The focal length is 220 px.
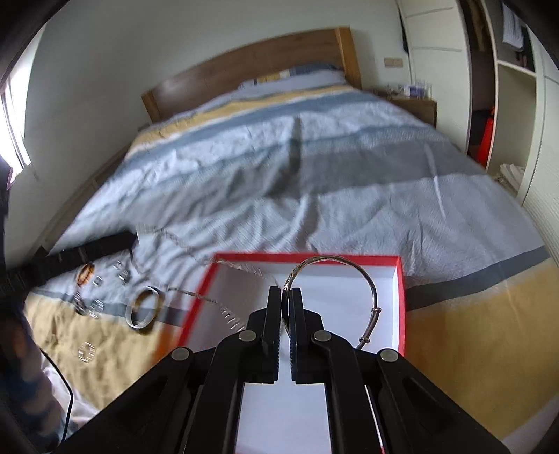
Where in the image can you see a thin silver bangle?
[363, 271]

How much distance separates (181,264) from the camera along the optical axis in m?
0.303

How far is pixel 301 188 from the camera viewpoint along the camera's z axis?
35.3cm

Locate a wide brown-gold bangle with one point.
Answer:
(145,311)

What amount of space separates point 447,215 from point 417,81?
5.740 feet

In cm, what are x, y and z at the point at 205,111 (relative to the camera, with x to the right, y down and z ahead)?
(-53.2, -85.1, 120.4)

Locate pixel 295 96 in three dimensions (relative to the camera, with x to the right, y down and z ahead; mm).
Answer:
(64, -805, 1038)

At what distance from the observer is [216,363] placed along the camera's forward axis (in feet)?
0.205

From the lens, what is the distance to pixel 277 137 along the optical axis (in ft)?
1.861

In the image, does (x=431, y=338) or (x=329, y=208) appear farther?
(x=329, y=208)

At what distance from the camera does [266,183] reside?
1.259 feet

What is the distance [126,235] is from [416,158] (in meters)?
0.438

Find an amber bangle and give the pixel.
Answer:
(86, 274)

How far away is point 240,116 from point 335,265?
41.32 inches

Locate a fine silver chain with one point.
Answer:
(210,299)

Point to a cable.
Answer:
(52, 363)

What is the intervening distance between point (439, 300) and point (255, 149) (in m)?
0.533

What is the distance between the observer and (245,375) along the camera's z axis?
0.066m

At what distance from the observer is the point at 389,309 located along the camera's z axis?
182 millimetres

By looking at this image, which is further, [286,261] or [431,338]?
[286,261]

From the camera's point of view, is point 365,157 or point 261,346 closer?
point 261,346

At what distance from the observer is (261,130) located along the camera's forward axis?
672mm
